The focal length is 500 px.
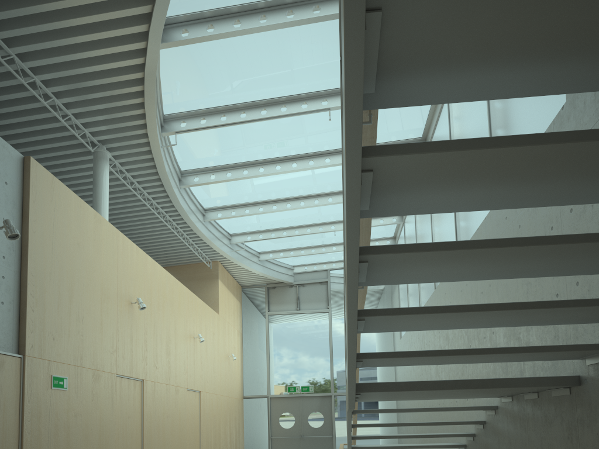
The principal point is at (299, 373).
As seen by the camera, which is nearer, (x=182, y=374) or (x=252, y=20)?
(x=252, y=20)

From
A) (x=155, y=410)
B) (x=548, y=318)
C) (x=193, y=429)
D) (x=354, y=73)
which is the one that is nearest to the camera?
(x=354, y=73)

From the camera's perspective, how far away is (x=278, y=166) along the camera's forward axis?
9173 millimetres

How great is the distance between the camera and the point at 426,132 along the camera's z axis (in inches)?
334

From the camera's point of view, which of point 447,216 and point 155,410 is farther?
point 155,410

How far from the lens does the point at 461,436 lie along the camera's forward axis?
611cm

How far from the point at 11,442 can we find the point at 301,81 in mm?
5837

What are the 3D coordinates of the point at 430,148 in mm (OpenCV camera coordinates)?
(414, -710, 1568)

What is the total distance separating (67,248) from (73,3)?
92.7 inches

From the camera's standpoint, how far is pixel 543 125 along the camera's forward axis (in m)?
3.88

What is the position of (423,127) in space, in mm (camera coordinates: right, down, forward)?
(2086, -4131, 8341)

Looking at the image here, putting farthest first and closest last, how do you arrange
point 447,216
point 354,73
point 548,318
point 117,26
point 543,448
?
point 447,216, point 117,26, point 543,448, point 548,318, point 354,73

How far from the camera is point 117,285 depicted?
6.99 meters

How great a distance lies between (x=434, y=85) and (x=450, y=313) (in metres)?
1.20

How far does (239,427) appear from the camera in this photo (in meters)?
14.8

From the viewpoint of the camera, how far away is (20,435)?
4804mm

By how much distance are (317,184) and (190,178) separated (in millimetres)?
2589

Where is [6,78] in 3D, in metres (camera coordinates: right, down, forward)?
(-3.27, -3.30, 5.55)

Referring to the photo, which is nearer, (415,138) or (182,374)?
(415,138)

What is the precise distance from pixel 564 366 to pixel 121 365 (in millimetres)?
5595

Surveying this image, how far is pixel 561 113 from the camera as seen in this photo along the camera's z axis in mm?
3489

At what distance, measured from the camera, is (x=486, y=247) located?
201cm

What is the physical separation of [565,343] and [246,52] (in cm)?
528
